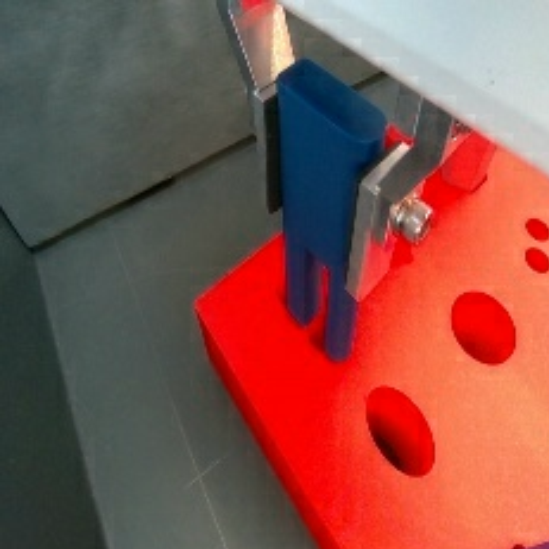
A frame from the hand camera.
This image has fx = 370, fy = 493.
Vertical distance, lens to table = 219 mm
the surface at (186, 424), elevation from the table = 0 mm
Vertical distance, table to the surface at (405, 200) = 145 mm
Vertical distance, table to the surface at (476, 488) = 49 mm
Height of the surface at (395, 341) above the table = 49 mm
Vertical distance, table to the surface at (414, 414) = 45 mm
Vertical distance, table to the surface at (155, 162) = 16 mm
